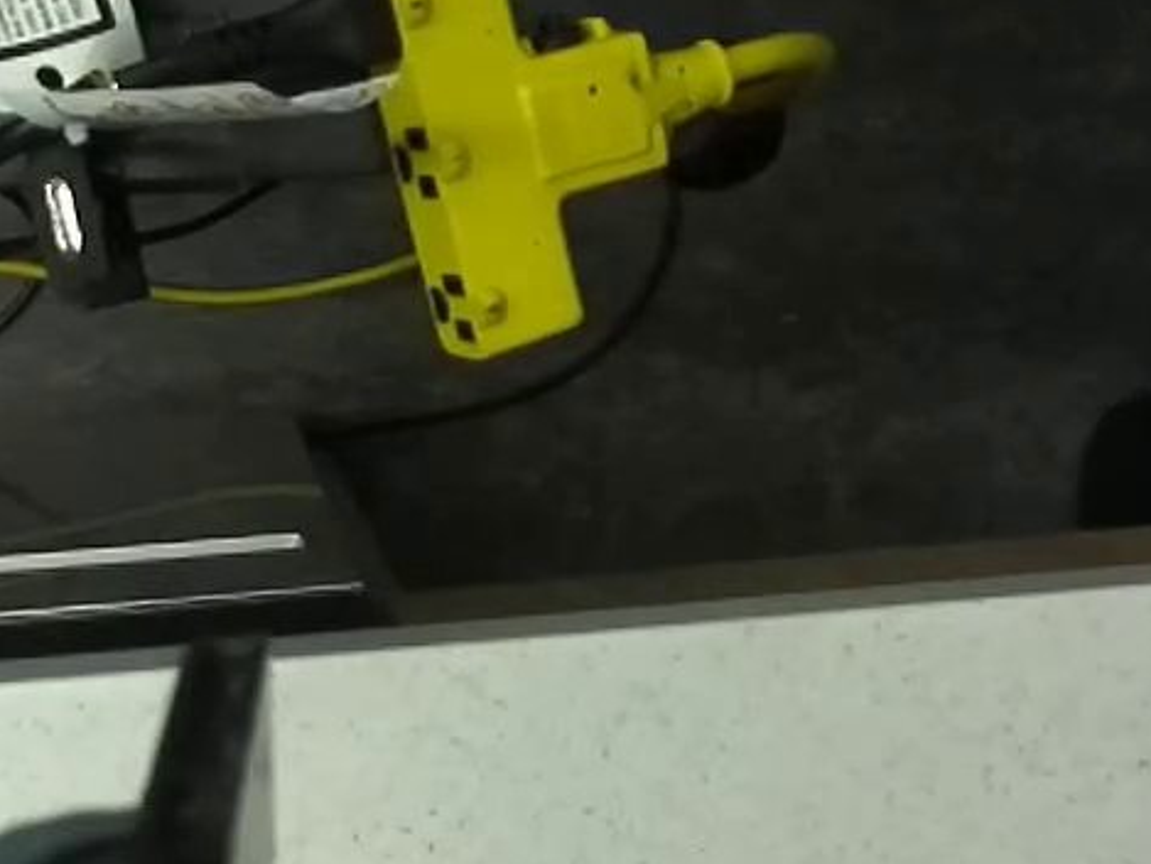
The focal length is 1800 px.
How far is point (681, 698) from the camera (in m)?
0.476
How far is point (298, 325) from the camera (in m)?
1.360
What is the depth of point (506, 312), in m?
0.492
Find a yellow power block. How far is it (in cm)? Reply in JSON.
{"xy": [516, 121], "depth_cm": 48.3}
